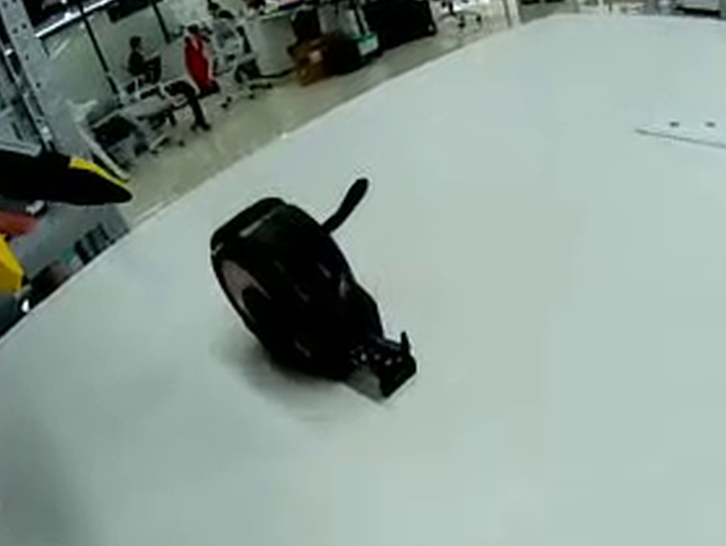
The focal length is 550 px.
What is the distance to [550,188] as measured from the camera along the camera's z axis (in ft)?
1.271

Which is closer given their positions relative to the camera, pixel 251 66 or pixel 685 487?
pixel 685 487

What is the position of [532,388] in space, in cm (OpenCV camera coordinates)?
(7.7, 5.2, 23.9)

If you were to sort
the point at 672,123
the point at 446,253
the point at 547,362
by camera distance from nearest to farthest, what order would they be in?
1. the point at 547,362
2. the point at 446,253
3. the point at 672,123

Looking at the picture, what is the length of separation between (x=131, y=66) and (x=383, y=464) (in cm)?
602.4

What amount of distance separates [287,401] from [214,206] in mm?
344

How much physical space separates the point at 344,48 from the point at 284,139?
176.62 inches

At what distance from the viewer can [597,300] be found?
0.274 metres

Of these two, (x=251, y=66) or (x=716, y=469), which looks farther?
(x=251, y=66)

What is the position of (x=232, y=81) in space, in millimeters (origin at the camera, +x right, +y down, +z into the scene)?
(-1354, -1979, 5327)

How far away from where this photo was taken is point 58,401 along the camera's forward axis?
36.6cm

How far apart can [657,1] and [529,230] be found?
6.094m

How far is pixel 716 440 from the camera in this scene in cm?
18.1

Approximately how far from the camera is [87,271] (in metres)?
0.568

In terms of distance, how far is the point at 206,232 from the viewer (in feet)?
1.713

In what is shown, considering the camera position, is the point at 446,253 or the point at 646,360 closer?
the point at 646,360

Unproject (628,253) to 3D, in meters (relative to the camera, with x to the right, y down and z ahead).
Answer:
(0.155, -0.015, 0.297)

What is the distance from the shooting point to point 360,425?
25.4 centimetres

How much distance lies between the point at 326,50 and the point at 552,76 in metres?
4.569

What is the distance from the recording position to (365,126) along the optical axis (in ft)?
2.106

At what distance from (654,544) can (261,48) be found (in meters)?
5.733

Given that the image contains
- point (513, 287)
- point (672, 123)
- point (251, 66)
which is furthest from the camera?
point (251, 66)

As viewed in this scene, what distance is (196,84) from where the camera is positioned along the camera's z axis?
16.146ft
